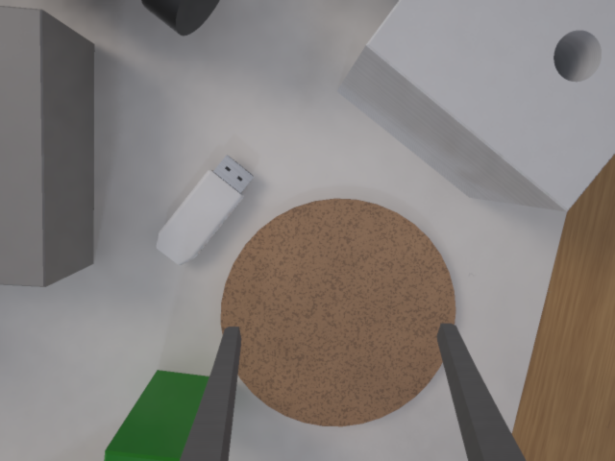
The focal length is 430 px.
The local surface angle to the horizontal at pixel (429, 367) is 0 deg.
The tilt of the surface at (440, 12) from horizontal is 0 deg.
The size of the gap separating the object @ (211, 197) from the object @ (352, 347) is 1.3 cm.
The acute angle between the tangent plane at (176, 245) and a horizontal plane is 5 deg.
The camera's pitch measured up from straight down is 8 deg.
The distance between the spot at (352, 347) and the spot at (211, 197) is 8.9 cm.
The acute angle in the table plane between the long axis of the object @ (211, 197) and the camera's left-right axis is 51 deg.
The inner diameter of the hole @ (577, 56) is 1.3 cm.
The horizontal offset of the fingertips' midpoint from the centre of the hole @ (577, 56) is 10.2 cm.
